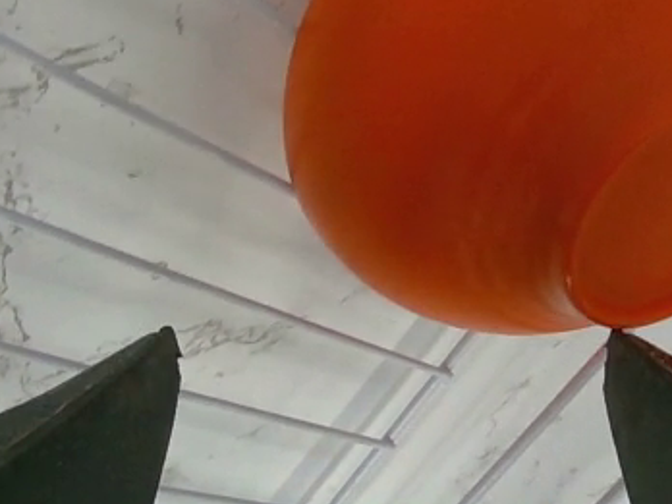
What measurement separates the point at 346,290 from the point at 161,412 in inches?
3.41

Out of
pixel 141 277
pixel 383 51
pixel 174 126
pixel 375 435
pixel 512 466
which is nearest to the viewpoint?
pixel 383 51

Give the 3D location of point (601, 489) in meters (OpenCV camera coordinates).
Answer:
(0.118, 0.106, 0.327)

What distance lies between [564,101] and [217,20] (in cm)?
8.3

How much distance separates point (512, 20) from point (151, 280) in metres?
0.12

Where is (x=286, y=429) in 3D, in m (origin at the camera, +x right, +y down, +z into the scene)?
(-0.015, 0.056, 0.243)

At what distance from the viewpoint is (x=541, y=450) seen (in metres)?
0.29

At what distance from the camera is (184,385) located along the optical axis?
21.9 centimetres

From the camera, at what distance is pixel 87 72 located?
0.16 meters

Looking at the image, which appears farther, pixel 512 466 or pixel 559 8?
pixel 512 466

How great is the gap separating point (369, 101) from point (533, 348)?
155 millimetres

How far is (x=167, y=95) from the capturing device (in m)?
0.17

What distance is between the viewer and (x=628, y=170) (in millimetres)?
119

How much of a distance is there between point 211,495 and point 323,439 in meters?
0.04

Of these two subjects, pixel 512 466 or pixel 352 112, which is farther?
pixel 512 466

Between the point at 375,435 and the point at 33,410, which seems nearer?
the point at 33,410

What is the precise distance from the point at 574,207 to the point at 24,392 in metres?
0.15

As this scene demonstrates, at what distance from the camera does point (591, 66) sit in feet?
0.38

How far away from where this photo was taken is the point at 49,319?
0.19 metres

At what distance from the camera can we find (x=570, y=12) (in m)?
0.12

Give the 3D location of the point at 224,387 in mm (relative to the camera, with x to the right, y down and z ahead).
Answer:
(-32, 39, 224)

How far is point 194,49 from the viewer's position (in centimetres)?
16.7

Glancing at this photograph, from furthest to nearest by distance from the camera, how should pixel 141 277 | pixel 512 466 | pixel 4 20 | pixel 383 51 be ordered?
1. pixel 512 466
2. pixel 141 277
3. pixel 4 20
4. pixel 383 51
